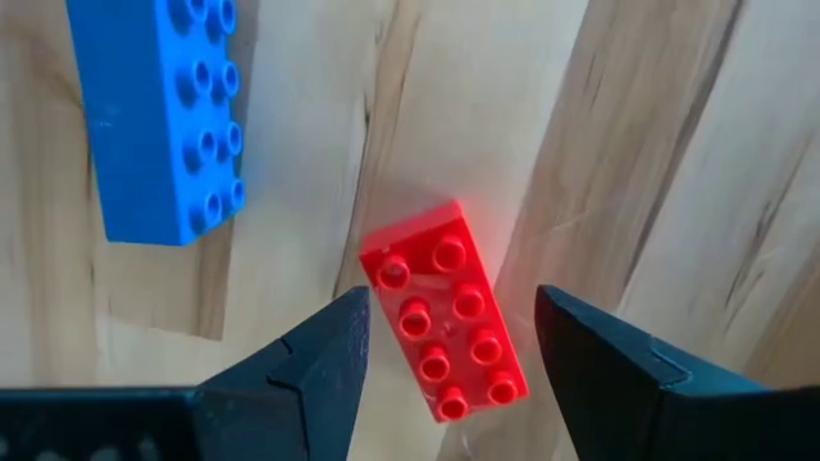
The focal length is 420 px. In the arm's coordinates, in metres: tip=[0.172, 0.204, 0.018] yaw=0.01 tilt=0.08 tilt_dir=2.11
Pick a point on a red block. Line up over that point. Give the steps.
Red block: pixel (442, 310)
Going straight down, the gripper lands at: (456, 287)
Gap right in the picture ≈ -0.004 m
Gap up in the picture ≈ -0.008 m
Picture right, in the arm's axes = (cos(yaw), sin(yaw)) = (cos(0.01), sin(0.01)) = (1.000, 0.010)
Picture up, in the arm's axes = (-sin(yaw), cos(yaw)) = (-0.010, 1.000)
Move = gap right × picture right + gap up × picture up = -0.004 × (1.000, 0.010) + (-0.008) × (-0.010, 1.000) = (-0.004, -0.008) m
Target = tip + move = (0.172, 0.204) + (-0.004, -0.008) = (0.168, 0.196) m
Distance to move = √((-0.004)² + (-0.008)²) = 0.009 m
Lined up before moving (within 0.02 m)? 0.009 < 0.02, so yes
